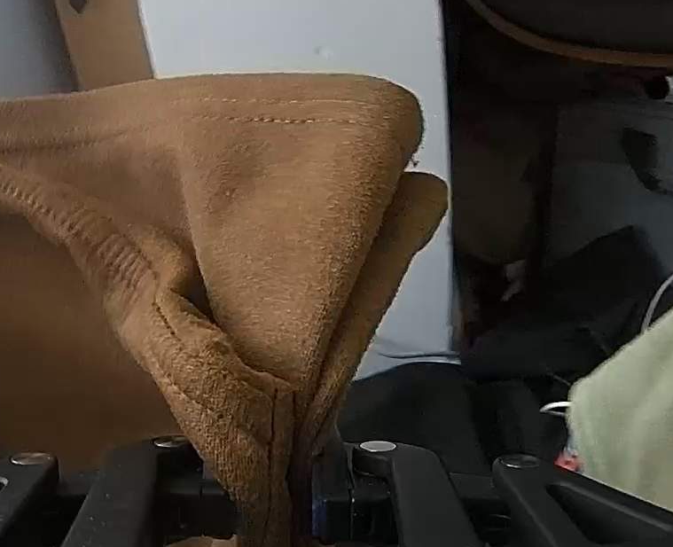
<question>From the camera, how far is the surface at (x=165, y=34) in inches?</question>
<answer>19.8</answer>
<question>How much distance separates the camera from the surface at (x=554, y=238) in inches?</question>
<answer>31.3</answer>
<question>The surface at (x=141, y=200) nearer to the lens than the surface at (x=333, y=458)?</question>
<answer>No</answer>
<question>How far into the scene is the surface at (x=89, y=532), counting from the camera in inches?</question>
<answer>2.7</answer>
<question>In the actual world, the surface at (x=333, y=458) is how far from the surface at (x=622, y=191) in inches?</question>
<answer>29.1</answer>
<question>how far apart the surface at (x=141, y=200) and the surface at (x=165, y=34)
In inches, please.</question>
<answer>16.8</answer>
